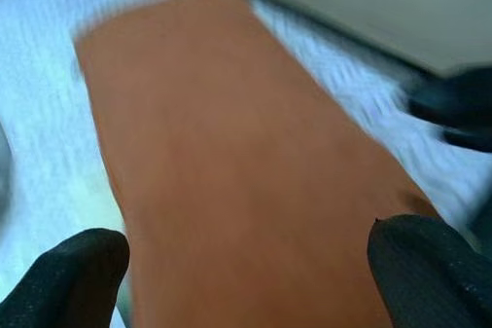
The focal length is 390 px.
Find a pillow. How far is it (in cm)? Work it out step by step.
Pixel: (251, 189)
Opposite edges: (125, 222), (396, 162)
Apparent span = √((396 - 125)² + (222 - 162)²) = 278 px
Actual span ≈ 20.9 cm
Distance = focal length · actual span / apparent span = 390 · 20.9 / 278 = 29.3 cm
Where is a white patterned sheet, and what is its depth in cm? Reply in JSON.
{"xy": [21, 20], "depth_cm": 73.4}
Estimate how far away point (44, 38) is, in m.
0.677
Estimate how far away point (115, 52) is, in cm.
43.5
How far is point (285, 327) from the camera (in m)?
0.236
